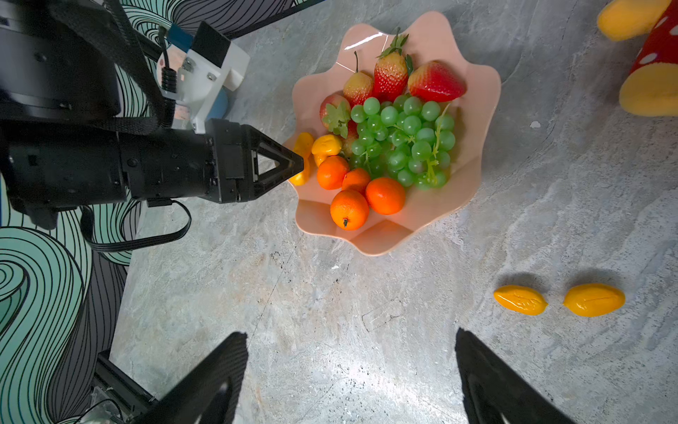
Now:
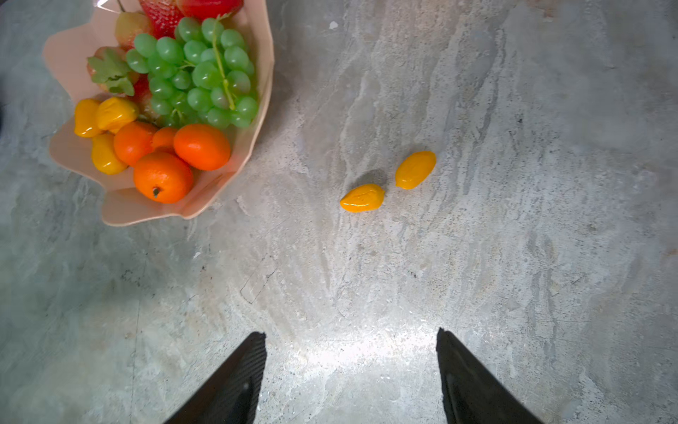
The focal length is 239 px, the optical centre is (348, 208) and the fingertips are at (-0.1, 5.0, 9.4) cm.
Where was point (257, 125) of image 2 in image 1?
[443, 198]
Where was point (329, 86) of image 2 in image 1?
[512, 178]
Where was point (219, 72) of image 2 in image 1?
[432, 151]
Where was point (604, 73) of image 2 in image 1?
out of view
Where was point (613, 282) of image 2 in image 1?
out of view
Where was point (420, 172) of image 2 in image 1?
[601, 307]
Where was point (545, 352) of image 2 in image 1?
out of view
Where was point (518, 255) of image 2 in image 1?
out of view
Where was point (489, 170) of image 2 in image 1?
out of view
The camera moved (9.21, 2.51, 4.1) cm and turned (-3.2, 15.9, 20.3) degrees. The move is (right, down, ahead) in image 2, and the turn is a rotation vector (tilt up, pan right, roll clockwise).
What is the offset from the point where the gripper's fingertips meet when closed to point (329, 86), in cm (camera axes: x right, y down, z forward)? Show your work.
Match in image 1: (512, 178)
Lens distortion: small
Without the rotation = (512, 178) rotated by (3.2, -15.9, -20.3) degrees = (411, 131)
Disparity in x = 411 − 329 = 82 px
Pixels from centre = 411 − 348 = 63 px
Depth = (focal length × move right − pixels from centre × move ahead) ÷ disparity = (239 × 9.21 − 63 × 4.1) ÷ 82 = (2201.19 − 258.3) ÷ 82 = 1942.89 ÷ 82 = 23.7 cm
Right of the camera ≈ -1.8 cm
Down from the camera ≈ -11.3 cm
From the fingertips = (right, down, depth) − fingertips = (-1.8, -11.3, 23.7) − (-0.1, 5.0, 9.4) = (-1.7, -16.3, 14.3) cm
Is that point where the fingertips would close? no
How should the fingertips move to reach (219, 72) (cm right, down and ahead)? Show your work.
Match in image 1: (432, 151)
Lens distortion: small
Without the rotation = (432, 151) rotated by (3.2, -15.9, -20.3) degrees = (338, 126)
Disparity in x = 338 − 219 = 119 px
Pixels from centre = 338 − 348 = -10 px
Depth = (focal length × move right − pixels from centre × move ahead) ÷ disparity = (239 × 9.21 − (-10) × 4.1) ÷ 119 = (2201.19 − (-41)) ÷ 119 = 2242.19 ÷ 119 = 18.8 cm
Right of the camera ≈ -10.2 cm
Down from the camera ≈ -10.1 cm
From the fingertips = (right, down, depth) − fingertips = (-10.2, -10.1, 18.8) − (-0.1, 5.0, 9.4) = (-10.1, -15.1, 9.4) cm
Is that point where the fingertips would close? no
